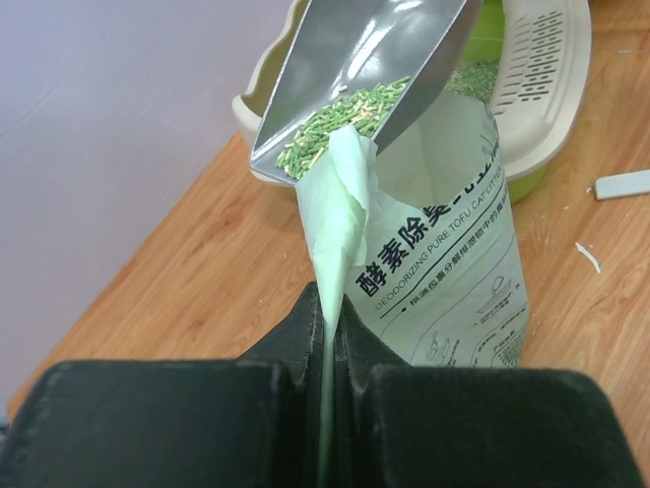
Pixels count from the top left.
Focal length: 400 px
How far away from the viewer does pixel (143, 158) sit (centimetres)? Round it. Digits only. 63
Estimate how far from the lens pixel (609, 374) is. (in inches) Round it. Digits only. 11
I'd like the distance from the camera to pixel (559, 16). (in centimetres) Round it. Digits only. 37
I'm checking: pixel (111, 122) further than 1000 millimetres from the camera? No.
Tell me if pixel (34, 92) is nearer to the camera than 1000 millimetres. Yes.
